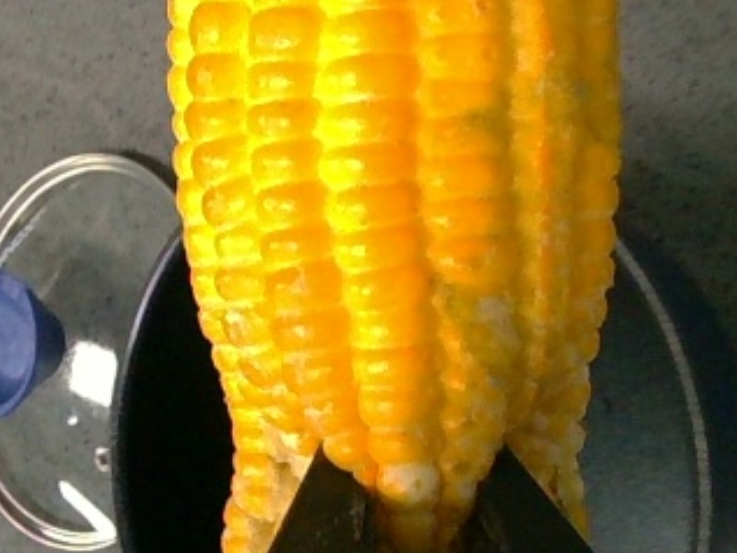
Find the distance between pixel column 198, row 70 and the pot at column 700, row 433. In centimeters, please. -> It's about 13.3 centimeters.
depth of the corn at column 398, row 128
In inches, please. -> Depth: 3.4 inches.
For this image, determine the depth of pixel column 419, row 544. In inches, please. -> 3.4 inches or so.
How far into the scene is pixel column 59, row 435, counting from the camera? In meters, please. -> The camera is 0.412 meters from pixel column 59, row 435.
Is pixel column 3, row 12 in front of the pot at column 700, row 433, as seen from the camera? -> nope
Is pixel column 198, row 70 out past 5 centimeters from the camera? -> yep
